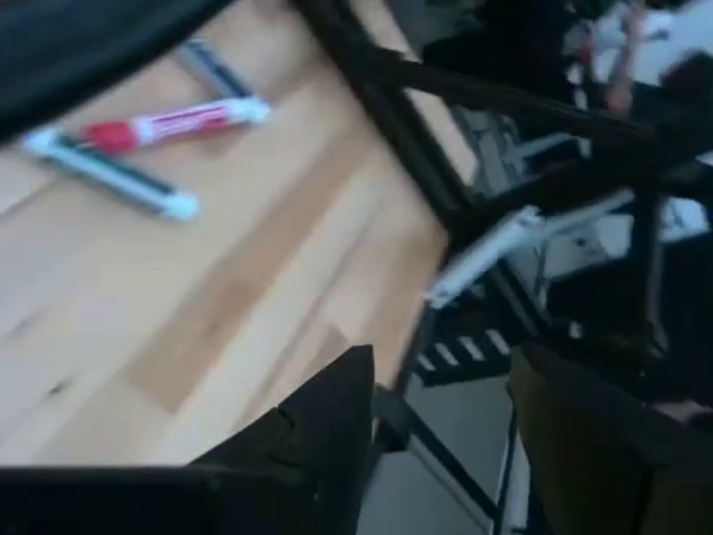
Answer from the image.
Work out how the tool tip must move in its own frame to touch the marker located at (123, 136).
It's 17.2 cm to the left, 3.7 cm up and 20.1 cm forward.
